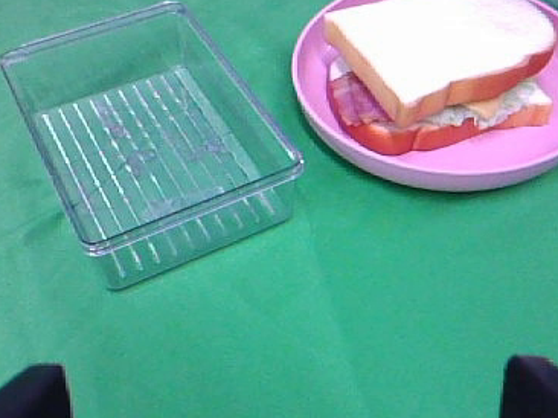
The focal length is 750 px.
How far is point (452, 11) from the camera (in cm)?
51.7
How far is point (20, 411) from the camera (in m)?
0.099
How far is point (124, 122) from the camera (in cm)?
52.7
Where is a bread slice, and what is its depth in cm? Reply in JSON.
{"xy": [435, 49], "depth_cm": 48.9}
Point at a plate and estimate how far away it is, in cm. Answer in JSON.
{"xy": [500, 157], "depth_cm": 49.3}
